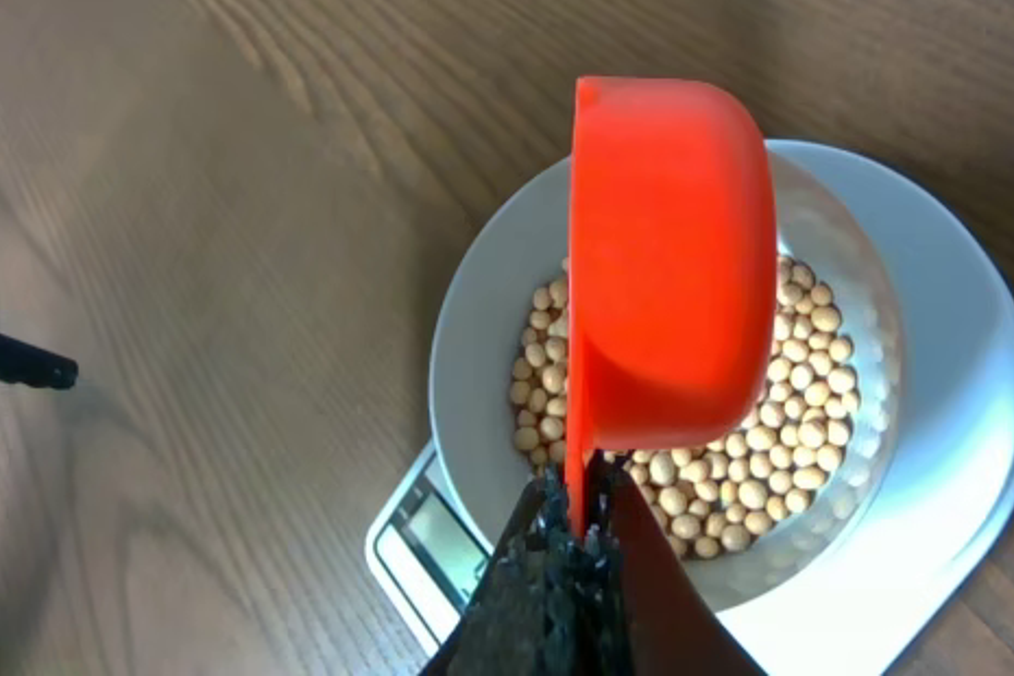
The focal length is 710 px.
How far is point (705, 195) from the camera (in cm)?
9.2
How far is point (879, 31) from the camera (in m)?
0.255
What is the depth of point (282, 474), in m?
0.317
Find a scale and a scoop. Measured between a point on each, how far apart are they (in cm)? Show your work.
Scale: at (840, 618), depth: about 18.1 cm
Scoop: at (670, 225), depth: about 9.1 cm
Gap in the image plane: about 11.0 cm
Depth gap = 18.1 - 9.1 = 9.0 cm
Straight-line distance = sqrt(gap in the image plane^2 + depth gap^2) = sqrt(11.0^2 + 9.0^2) = 14.2 cm
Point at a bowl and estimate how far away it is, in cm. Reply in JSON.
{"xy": [511, 262], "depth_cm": 20.7}
